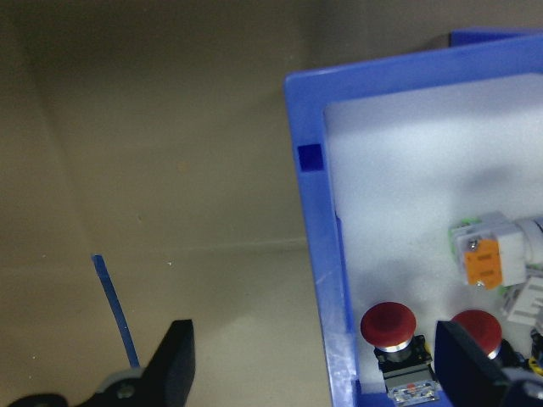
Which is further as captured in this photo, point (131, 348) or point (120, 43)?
point (131, 348)

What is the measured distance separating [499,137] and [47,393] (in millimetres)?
473

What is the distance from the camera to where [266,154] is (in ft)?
0.913

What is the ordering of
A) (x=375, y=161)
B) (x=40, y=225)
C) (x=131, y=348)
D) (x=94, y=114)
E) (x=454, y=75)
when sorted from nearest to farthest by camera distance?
(x=454, y=75), (x=375, y=161), (x=94, y=114), (x=40, y=225), (x=131, y=348)

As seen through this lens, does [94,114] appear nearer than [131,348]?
Yes

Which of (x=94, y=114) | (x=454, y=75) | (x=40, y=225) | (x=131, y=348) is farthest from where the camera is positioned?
(x=131, y=348)

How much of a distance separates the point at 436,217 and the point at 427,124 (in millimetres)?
63

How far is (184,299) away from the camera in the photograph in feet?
1.111

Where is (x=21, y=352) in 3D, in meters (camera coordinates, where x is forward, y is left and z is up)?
(0.387, 0.251, -0.147)

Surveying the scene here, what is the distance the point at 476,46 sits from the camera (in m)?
0.120

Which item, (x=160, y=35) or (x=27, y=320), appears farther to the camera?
(x=27, y=320)

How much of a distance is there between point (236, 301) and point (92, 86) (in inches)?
7.84

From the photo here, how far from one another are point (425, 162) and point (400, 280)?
0.088 m

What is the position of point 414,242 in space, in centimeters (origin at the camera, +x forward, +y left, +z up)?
(26.8, -9.5, -2.7)

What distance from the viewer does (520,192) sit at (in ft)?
0.806

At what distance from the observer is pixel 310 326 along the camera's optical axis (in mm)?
334

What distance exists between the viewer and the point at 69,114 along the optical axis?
0.932 ft

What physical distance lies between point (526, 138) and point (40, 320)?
421 millimetres

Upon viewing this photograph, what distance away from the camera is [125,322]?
1.169 ft

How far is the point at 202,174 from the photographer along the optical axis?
290 millimetres

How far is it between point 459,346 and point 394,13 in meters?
0.196

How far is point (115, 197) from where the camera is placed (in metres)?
0.307

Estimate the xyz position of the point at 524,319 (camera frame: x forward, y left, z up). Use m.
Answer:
(0.254, -0.162, -0.075)
